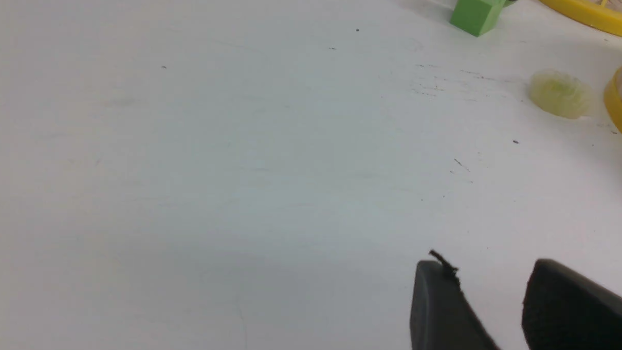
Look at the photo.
Q1. What is the distance between the camera and the spot at <620, 260>? Give it in meters.
A1. 0.289 meters

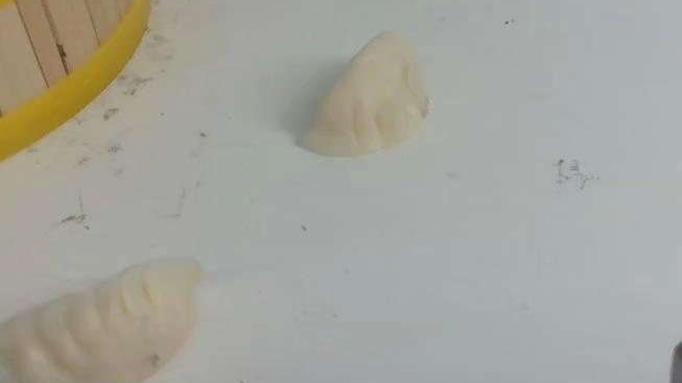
Q2. What is the distance between the camera and the spot at <182, 82>? Give it in meters.
A2. 0.368 meters

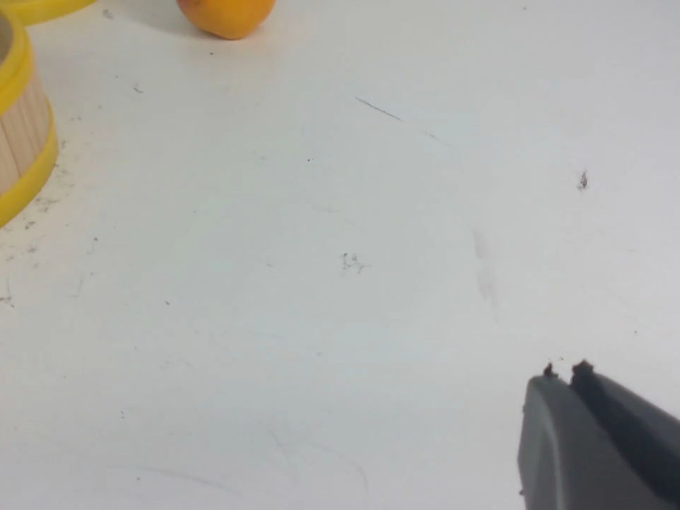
Q3. What is the distance between the camera and the spot at <42, 477>? Give it in meters.
A3. 0.226 meters

